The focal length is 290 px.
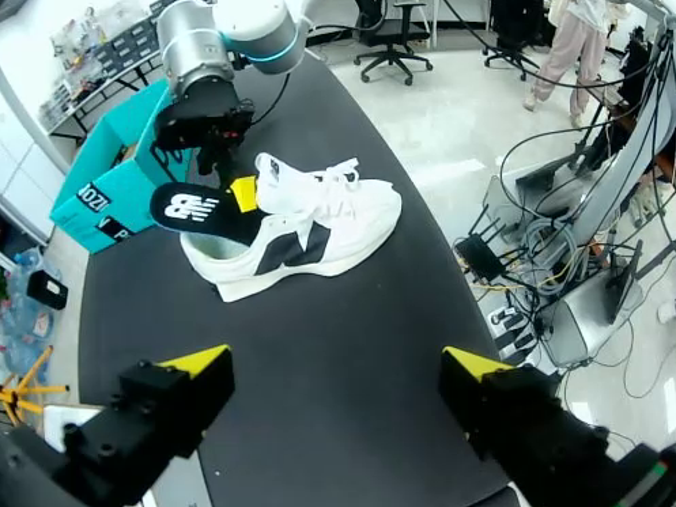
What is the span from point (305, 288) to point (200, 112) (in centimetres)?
26.1

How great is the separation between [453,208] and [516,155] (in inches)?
26.35

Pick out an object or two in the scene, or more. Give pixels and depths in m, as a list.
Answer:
- shoe (306,223): 0.332 m

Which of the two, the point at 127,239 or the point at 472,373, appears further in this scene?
the point at 127,239

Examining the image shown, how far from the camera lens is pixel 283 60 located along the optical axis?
14.70 inches

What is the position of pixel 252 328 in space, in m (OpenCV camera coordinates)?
(-0.114, 0.100, 0.362)

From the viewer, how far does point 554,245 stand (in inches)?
34.28

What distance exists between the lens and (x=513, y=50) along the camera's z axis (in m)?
1.834

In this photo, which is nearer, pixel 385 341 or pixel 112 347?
pixel 385 341

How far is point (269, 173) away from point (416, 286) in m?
0.227

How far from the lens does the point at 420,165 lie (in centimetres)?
148.3

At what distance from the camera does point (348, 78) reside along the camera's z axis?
82.56 inches

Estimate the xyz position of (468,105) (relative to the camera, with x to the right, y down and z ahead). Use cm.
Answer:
(95.7, -107.6, 173.3)

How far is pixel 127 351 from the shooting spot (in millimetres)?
362

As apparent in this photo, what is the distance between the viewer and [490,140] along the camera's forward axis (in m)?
1.529

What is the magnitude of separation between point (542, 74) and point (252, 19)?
7.500ft

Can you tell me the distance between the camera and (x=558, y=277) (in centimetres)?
82.7
